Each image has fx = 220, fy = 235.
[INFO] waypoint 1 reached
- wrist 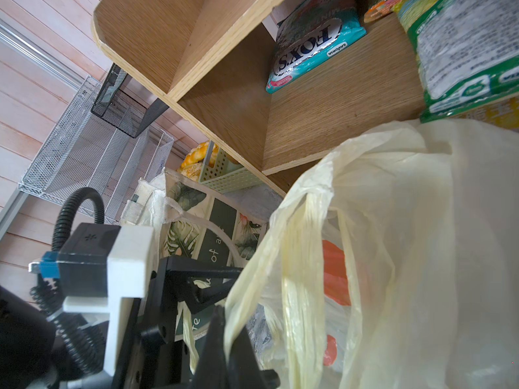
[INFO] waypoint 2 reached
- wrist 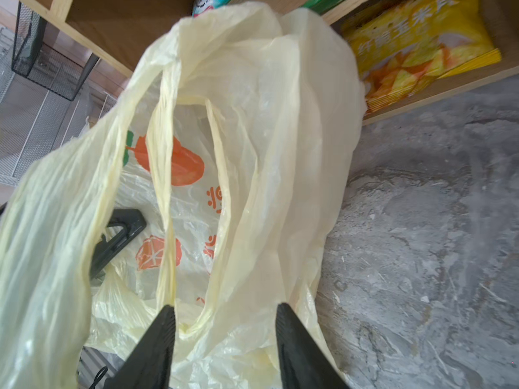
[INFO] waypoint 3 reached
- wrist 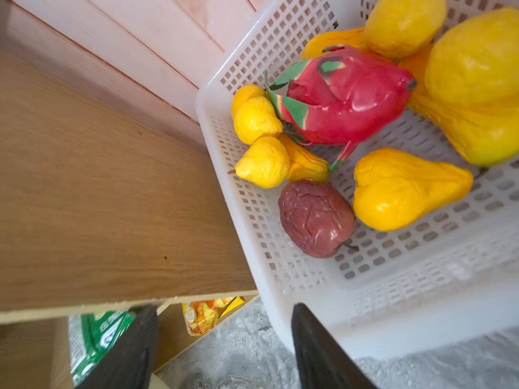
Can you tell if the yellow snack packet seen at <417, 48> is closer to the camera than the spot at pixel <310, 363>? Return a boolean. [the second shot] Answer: false
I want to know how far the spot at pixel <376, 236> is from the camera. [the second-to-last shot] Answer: About 27.7 centimeters.
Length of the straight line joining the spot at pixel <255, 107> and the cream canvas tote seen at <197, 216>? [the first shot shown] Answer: roughly 18.8 centimeters
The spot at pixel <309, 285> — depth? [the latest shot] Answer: Roughly 22.6 centimeters from the viewpoint.
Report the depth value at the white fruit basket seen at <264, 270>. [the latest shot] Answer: I'd say 20.1 centimeters.
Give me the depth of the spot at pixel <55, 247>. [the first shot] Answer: Roughly 11.0 centimeters from the viewpoint.
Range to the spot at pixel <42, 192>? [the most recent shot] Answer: It's roughly 13.7 centimeters from the lens.
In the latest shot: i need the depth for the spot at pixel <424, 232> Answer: The camera is 23.0 centimeters from the spot at pixel <424, 232>.
